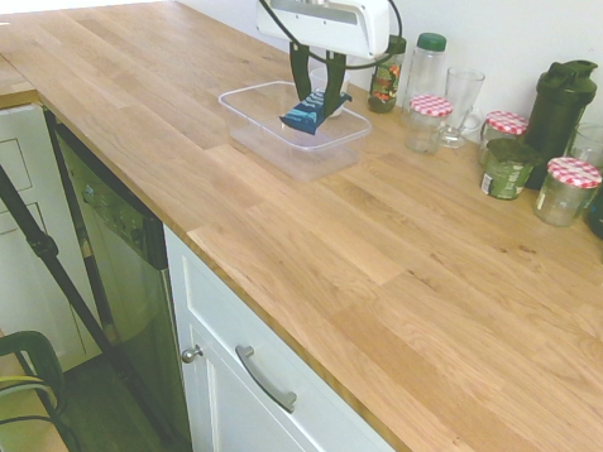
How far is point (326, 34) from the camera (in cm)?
64.0
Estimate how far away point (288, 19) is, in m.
0.664
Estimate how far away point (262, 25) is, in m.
0.695
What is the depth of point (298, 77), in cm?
71.1
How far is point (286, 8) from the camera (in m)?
0.657
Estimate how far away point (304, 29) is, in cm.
65.7
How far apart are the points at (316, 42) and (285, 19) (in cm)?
5.7
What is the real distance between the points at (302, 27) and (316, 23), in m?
0.024
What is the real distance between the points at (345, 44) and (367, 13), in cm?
5.4
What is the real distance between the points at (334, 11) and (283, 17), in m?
0.083
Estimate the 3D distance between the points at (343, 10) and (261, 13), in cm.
13.7
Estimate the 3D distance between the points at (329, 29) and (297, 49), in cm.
7.0
